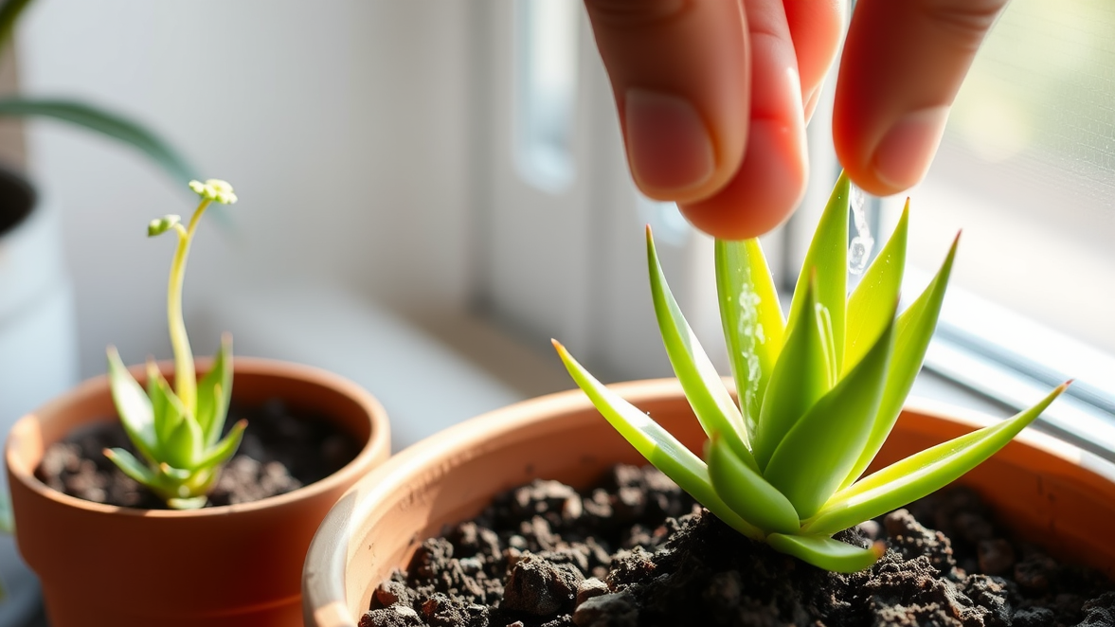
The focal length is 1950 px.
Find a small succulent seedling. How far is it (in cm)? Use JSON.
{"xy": [802, 398], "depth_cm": 25.1}
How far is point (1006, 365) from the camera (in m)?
0.346
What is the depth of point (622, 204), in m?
0.440
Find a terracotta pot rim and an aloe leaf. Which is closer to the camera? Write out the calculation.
Terracotta pot rim: at (655, 390), depth ≈ 30.3 cm
Aloe leaf: at (922, 472), depth ≈ 25.4 cm
Comparison: 25.4 < 30.3
Closer to the camera: aloe leaf
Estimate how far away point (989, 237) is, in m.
0.343
